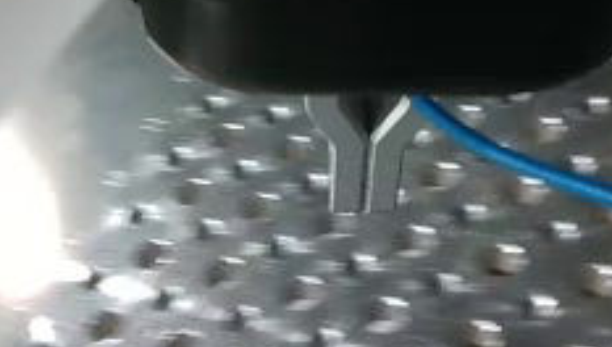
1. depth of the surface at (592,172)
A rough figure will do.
Approximately 19 cm.
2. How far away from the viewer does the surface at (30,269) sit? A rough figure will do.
That's 20 cm.
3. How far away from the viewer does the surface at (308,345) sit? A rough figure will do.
17 cm from the camera.
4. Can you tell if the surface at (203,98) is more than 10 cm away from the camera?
Yes
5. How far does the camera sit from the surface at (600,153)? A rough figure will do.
19 cm.
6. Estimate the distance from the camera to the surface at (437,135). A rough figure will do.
About 21 cm.
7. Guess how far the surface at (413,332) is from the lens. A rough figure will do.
It's roughly 17 cm from the lens.
